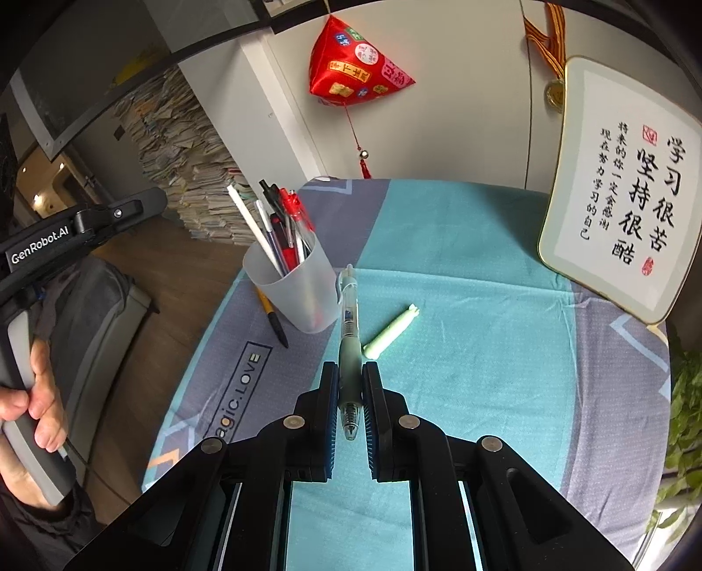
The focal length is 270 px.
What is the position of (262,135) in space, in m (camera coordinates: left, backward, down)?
(0.223, -0.576, -0.423)

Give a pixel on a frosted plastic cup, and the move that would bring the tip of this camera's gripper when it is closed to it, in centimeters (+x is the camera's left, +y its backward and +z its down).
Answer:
[303, 290], offset (4.1, -10.2, -4.5)

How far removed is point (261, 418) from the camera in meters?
0.249

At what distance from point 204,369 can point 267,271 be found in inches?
6.48

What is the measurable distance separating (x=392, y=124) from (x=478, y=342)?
19.89 inches

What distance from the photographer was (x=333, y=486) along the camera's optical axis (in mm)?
195

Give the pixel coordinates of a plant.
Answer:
[685,417]

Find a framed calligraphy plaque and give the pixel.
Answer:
(623, 193)

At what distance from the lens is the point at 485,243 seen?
285mm

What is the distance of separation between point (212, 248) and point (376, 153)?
1.223 m

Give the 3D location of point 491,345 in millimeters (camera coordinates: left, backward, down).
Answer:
(-132, -224, 42)

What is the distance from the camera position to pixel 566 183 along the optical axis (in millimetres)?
186

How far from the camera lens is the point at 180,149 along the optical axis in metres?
0.844

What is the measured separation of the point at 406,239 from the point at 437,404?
0.650 ft

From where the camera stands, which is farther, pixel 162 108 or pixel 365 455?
pixel 162 108

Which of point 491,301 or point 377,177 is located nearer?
point 491,301

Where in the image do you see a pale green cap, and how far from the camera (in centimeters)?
(391, 330), 25.3 centimeters

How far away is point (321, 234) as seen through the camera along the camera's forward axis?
373 mm

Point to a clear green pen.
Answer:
(349, 325)

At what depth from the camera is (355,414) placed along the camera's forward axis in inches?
4.39

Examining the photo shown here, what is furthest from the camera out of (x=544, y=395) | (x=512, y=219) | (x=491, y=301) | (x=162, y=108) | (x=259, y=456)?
(x=162, y=108)

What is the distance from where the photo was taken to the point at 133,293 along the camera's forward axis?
110.4cm
